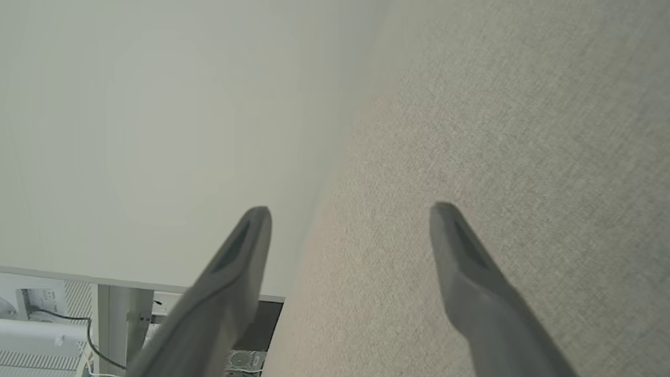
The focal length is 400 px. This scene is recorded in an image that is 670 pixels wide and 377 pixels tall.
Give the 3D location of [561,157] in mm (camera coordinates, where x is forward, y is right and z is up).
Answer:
(152, 89, 12)

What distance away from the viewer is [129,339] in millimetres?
1218

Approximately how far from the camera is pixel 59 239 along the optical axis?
0.867 m

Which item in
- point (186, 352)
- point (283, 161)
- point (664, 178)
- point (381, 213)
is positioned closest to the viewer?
point (186, 352)

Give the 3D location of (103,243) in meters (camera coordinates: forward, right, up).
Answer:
(0.890, -0.513, -0.121)

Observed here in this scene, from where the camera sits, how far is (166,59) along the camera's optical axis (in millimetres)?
688

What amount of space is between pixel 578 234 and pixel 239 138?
0.712 meters

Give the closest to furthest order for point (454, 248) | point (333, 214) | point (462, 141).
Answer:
point (454, 248)
point (462, 141)
point (333, 214)

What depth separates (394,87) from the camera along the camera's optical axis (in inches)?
12.54

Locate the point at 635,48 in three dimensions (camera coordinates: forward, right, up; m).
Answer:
(0.131, 0.103, 0.048)

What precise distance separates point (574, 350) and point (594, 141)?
0.075m

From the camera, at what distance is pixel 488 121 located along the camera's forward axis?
0.639 feet

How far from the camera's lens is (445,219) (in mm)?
97

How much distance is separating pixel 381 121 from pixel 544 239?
19.7cm

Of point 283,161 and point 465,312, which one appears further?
point 283,161

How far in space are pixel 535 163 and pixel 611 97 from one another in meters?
0.038

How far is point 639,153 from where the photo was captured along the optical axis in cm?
12.5

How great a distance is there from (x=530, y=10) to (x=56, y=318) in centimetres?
132.7

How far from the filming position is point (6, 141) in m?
0.723

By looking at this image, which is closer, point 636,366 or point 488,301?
point 488,301

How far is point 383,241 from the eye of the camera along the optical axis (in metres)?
0.278

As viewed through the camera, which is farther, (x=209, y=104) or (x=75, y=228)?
(x=75, y=228)

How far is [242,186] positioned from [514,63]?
0.723 meters
